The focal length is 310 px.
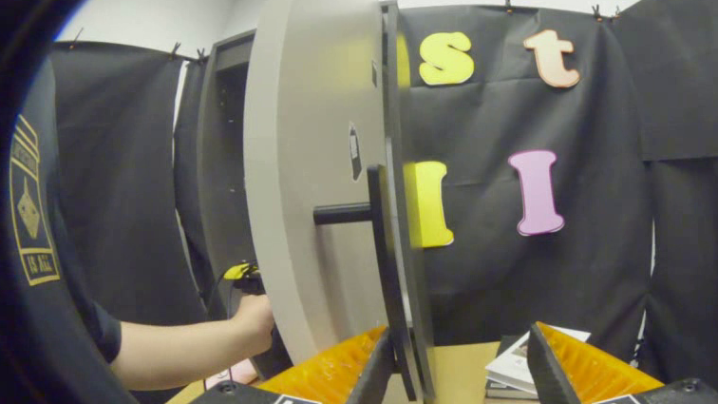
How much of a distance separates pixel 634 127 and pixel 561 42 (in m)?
0.432

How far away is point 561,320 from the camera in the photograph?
30.58 inches

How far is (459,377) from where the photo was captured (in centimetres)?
62.6

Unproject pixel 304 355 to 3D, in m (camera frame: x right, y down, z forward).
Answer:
(-0.031, 0.078, 0.124)

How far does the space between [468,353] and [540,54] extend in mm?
1107

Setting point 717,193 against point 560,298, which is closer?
point 717,193

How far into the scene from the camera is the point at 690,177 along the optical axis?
0.481m

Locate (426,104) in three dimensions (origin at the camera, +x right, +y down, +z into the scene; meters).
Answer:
(0.202, -0.360, 0.924)

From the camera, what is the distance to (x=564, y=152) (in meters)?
0.768

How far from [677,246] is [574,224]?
0.387 m

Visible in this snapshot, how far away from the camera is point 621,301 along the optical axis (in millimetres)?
698

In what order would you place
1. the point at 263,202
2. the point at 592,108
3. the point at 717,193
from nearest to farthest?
the point at 263,202 < the point at 717,193 < the point at 592,108

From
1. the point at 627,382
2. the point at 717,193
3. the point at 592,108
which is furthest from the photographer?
the point at 592,108

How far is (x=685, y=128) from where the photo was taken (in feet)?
1.552

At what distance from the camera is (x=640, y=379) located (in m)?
0.053

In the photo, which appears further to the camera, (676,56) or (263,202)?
(676,56)

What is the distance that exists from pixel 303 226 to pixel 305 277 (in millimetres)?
25

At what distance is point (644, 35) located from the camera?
0.523m

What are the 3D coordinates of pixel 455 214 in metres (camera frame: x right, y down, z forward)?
(0.291, 0.042, 0.893)

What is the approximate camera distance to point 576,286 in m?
0.762

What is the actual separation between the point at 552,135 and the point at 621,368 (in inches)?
36.56

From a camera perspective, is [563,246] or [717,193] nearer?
[717,193]

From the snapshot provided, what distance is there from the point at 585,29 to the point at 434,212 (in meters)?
0.952
